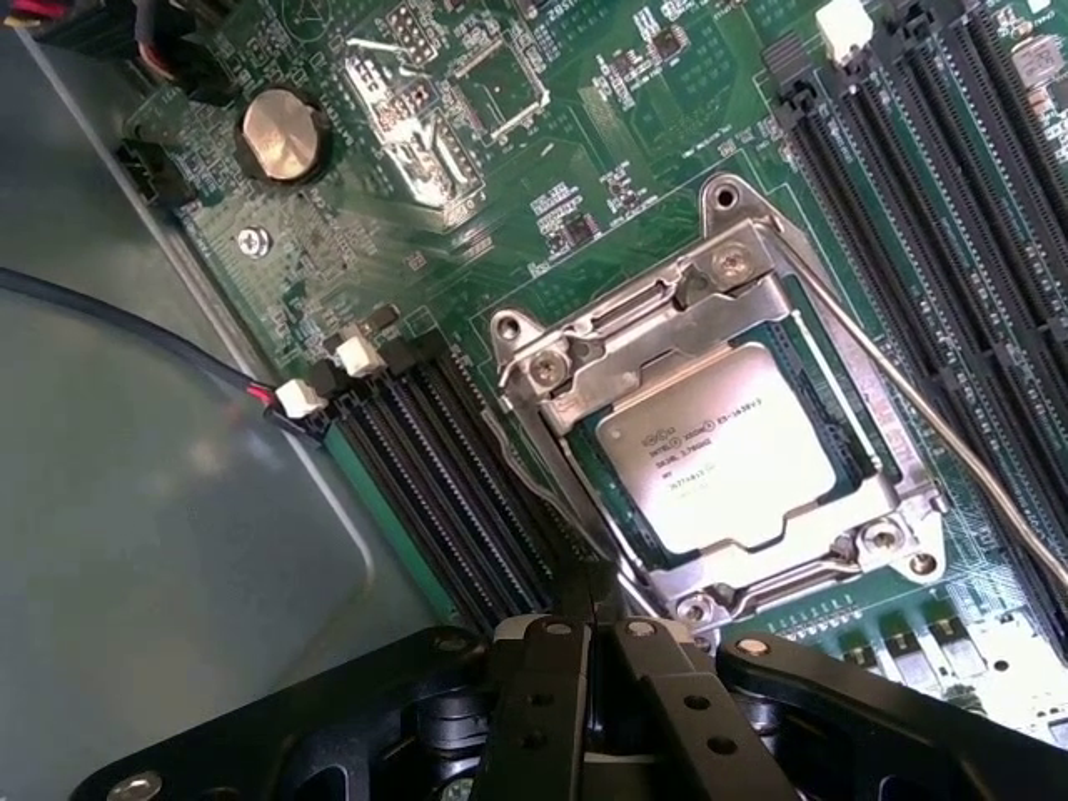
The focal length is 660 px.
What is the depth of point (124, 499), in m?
0.127
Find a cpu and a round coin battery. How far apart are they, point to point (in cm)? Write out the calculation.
Cpu: pixel (723, 451), depth ≈ 14.7 cm
Round coin battery: pixel (279, 136), depth ≈ 15.4 cm
Offset across the image ≈ 12.6 cm
Depth offset = 15.4 - 14.7 = 0.7 cm
Total distance = √(offset across the image² + depth offset²) = √(12.6² + 0.7²) = 12.6 cm
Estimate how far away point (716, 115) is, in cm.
13.6
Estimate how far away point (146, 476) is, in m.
0.133
